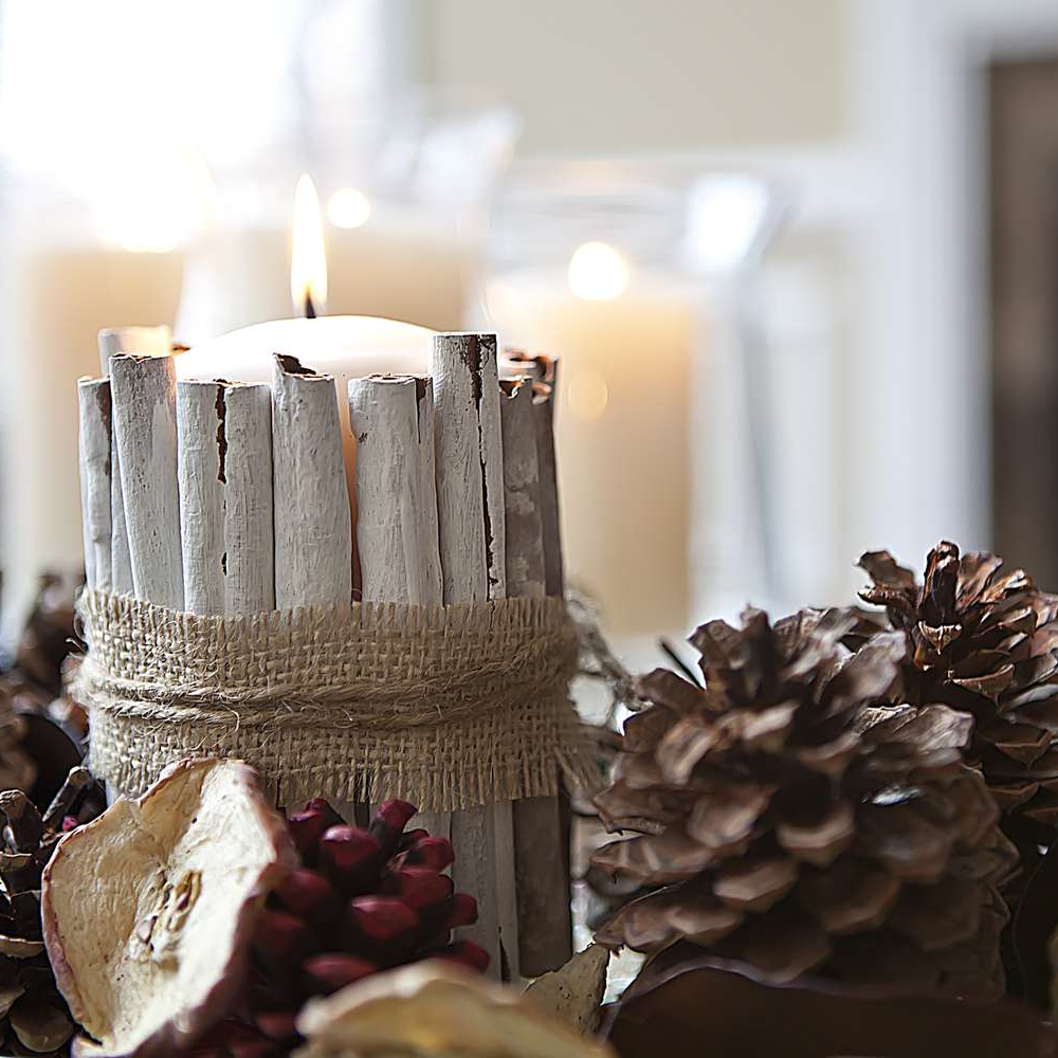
Please determine how far apart the candle holder located at column 342, row 587 and the glass candle holder located at column 638, row 364 are.
A) 90 mm
B) 181 mm
C) 736 mm
D) 365 mm
D
Please determine how far apart the bundle of wooden sticks located at column 340, row 543 and the white birch stick located at column 473, row 582 are.
A) 171 mm
B) 50 mm
C) 27 mm
D) 93 mm
C
How long is the bundle of wooden sticks at its longest point?
A) 72 mm
B) 138 mm
C) 38 mm
D) 262 mm
B
teleop here, will the candle holder located at column 342, row 587 fit between the pads at 200 mm open?
A) No
B) Yes
B
Set the gripper width for the white birch stick located at column 473, row 582: how wide is it?
A) 21 mm
B) 79 mm
C) 41 mm
D) 11 mm
D
